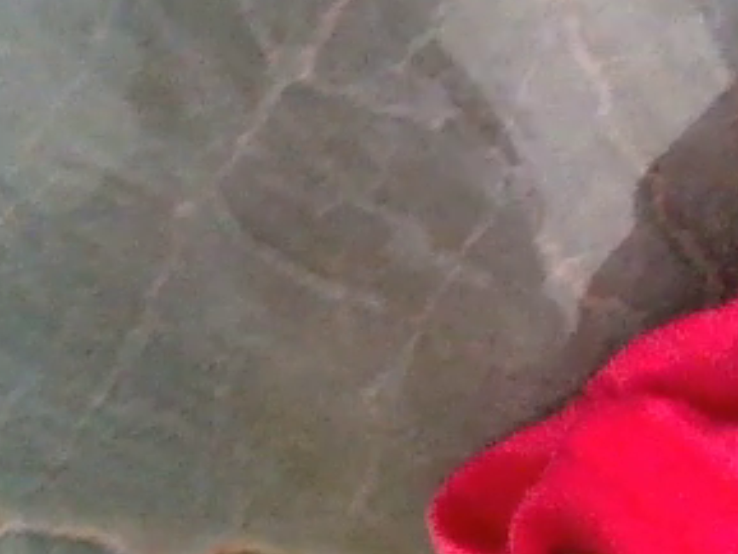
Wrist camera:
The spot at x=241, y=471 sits 10 cm from the camera.
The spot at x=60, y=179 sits 9 cm from the camera.
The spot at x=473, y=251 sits 9 cm from the camera.
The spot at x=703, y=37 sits 9 cm from the camera.
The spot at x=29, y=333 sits 9 cm from the camera.
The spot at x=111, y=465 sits 10 cm from the camera.
